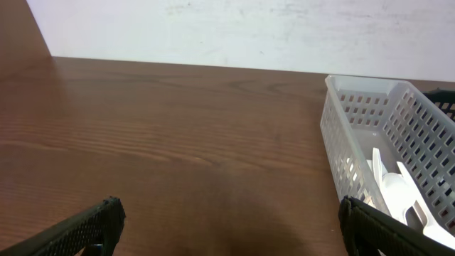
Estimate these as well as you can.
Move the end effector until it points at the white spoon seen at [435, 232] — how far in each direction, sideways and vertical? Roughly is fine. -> Jog 9 in to the right and 5 in down.
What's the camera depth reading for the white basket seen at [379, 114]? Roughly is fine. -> I'd say 15 in.
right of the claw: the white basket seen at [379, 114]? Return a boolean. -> true
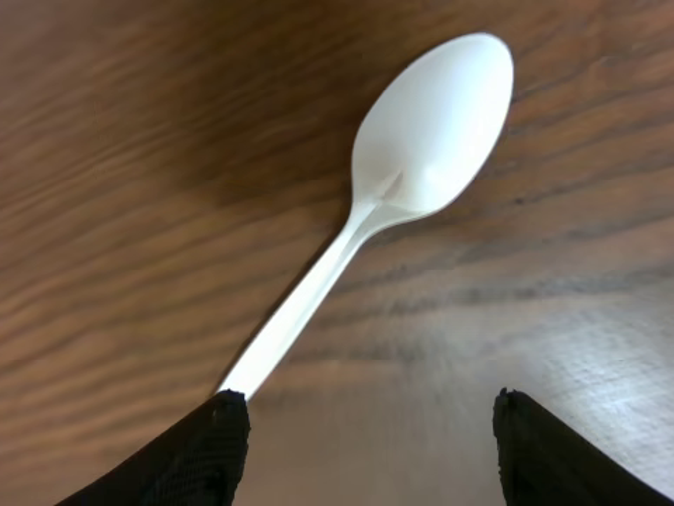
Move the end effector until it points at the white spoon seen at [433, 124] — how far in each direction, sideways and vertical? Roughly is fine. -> Jog 1 in to the right and 2 in up.
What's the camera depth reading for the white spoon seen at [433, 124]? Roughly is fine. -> I'd say 5 in.
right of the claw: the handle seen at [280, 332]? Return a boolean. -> false
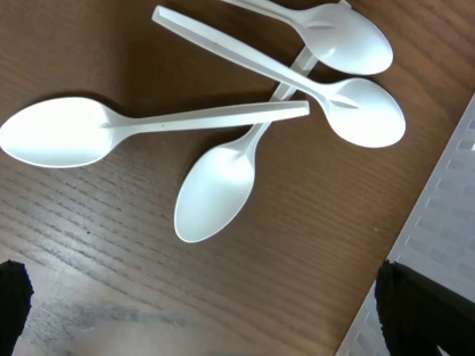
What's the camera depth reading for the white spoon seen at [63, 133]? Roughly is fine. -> I'd say 8 in.
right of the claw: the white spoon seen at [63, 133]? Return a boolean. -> false
